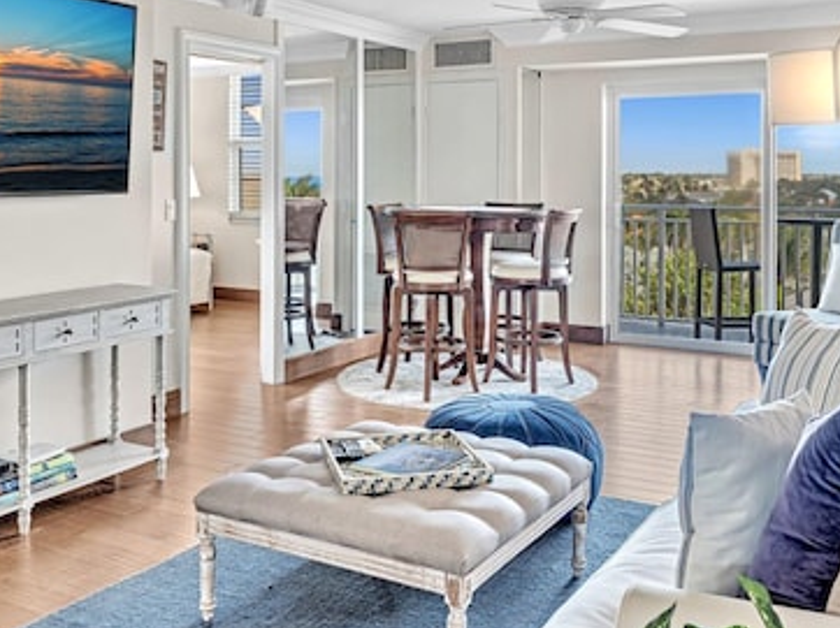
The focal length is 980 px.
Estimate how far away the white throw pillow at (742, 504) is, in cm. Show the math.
Edges: (795, 393), (714, 595)
Real size ~ 38.8 cm
Size in pixels = sqrt((795 - 714)**2 + (595 - 393)**2) = 218 px
Distance = focal length * real size / size in pixels = 980 * 38.8 / 218 = 174.4 cm
